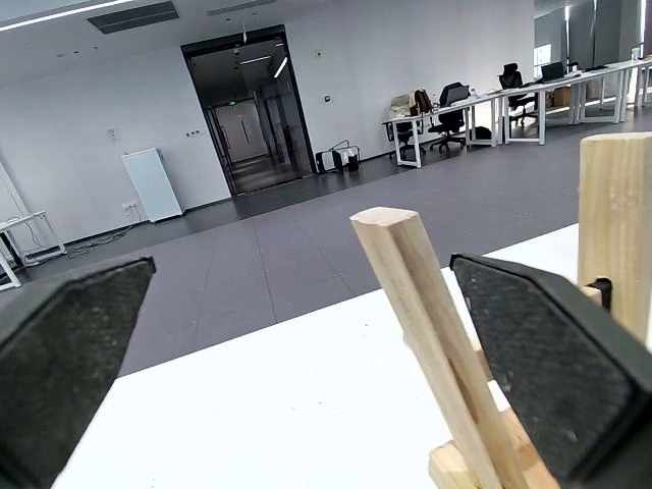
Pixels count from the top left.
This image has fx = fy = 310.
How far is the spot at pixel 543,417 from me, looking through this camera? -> Approximately 6 cm.
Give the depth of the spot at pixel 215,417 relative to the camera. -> Looks like 36 cm.
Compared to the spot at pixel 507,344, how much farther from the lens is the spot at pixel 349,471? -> It's 20 cm farther away.
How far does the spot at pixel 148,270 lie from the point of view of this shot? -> Roughly 9 cm.
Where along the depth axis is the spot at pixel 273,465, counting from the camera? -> Estimated at 29 cm.
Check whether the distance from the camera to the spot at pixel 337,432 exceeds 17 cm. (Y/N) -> Y.
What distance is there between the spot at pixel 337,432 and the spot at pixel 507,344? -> About 28 cm.
